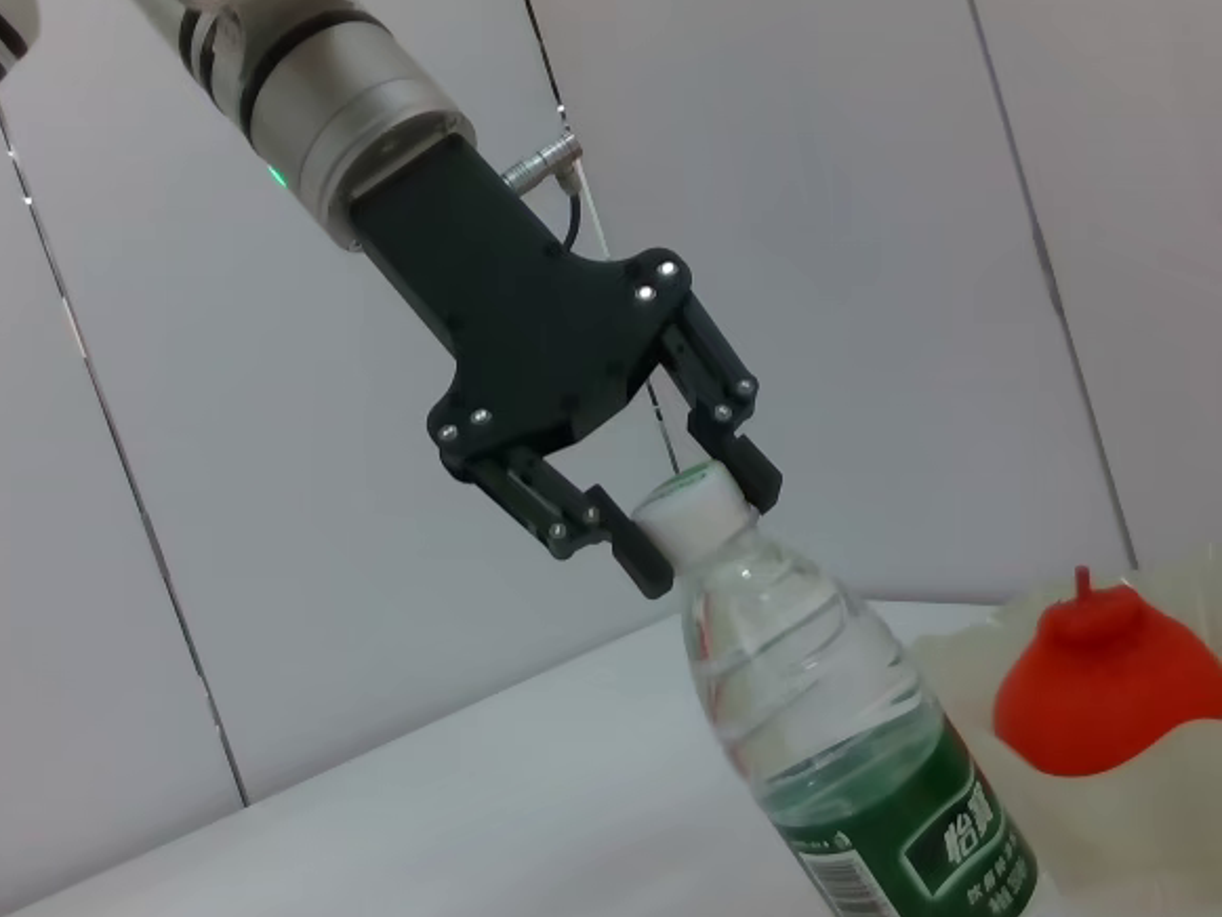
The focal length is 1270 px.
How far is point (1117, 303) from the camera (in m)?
0.65
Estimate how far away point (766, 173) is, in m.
0.83
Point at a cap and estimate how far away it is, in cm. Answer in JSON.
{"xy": [697, 510], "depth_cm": 35.6}
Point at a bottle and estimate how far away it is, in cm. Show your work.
Position in the image: (850, 754)
Edge pixels: (754, 794), (924, 685)
Apparent size = sqrt((924 - 754)^2 + (794 - 685)^2) = 202 px
Actual size ≈ 5.4 cm
Depth = focal length * actual size / apparent size = 1270 * 5.4 / 202 = 34.0 cm
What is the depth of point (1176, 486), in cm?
64.9
